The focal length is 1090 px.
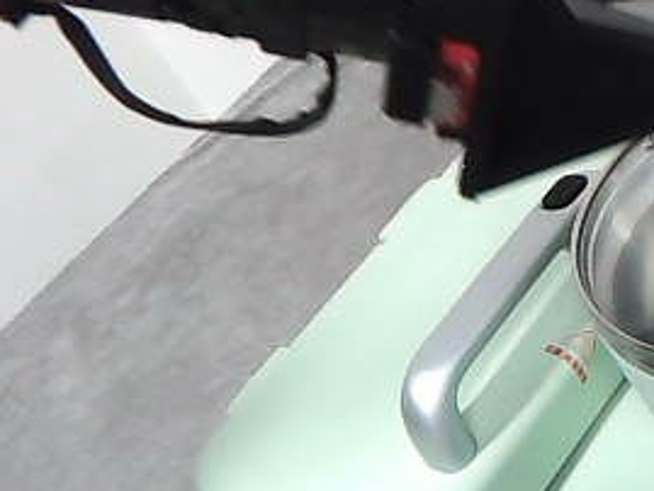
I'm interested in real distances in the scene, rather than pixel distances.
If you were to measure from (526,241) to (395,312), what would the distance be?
0.095 m

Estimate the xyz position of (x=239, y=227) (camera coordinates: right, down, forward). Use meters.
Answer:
(-0.065, -0.013, 0.863)

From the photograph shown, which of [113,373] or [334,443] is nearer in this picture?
[334,443]

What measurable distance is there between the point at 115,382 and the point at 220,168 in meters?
0.242

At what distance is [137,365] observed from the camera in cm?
78.8

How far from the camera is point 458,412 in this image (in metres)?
0.410

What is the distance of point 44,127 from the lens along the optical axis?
1.609 m

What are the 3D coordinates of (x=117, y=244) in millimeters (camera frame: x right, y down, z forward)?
(-169, 1, 956)

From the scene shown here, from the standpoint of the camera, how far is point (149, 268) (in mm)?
893

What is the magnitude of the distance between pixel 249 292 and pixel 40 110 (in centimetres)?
90.7

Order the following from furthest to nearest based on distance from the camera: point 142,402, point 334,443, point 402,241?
point 142,402 → point 402,241 → point 334,443

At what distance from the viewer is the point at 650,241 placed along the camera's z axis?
38.4 centimetres

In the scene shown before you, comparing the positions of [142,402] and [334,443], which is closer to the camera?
[334,443]

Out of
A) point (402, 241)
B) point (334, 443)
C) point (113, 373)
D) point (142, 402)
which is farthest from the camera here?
point (113, 373)

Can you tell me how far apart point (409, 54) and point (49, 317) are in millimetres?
682

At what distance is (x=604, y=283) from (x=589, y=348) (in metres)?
0.064

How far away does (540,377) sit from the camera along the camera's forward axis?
42.5 cm

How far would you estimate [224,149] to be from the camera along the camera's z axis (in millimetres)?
989

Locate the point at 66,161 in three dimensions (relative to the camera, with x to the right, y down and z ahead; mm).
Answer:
(-354, -113, 1631)

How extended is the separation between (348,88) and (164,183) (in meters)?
0.186

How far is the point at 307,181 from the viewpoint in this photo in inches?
33.95

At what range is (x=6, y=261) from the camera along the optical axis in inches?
63.12
